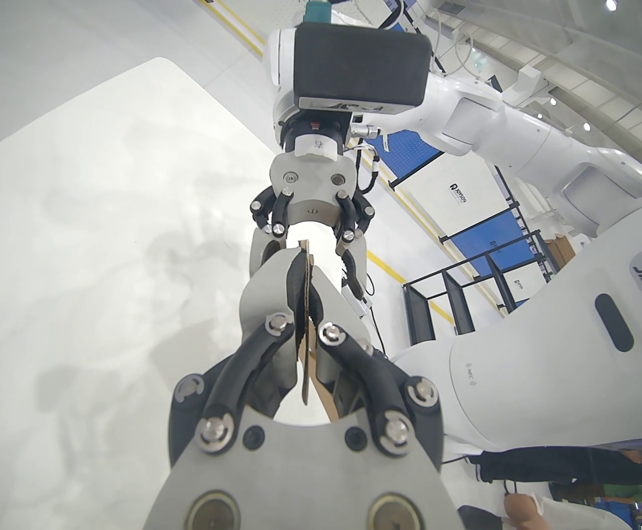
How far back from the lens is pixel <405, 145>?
279.7 centimeters
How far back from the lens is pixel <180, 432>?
6.0 centimeters
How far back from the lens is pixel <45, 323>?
21.7 centimeters
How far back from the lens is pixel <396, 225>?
277.6 centimeters
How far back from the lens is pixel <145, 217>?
33.0 centimeters
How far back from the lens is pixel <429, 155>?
281.7 centimeters
